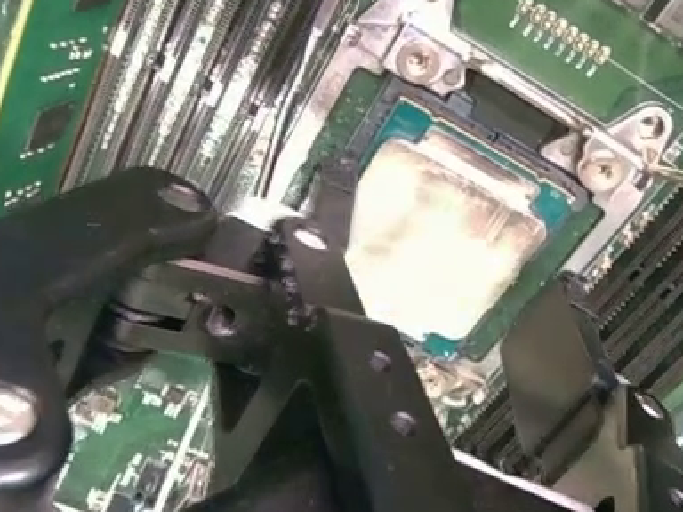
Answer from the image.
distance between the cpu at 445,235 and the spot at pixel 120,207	79 millimeters.
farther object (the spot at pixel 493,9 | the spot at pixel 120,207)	The spot at pixel 493,9.
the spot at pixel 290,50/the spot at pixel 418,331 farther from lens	The spot at pixel 418,331.
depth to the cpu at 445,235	157 millimeters.
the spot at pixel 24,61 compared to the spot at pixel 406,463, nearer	The spot at pixel 406,463.
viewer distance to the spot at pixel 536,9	138 millimeters.
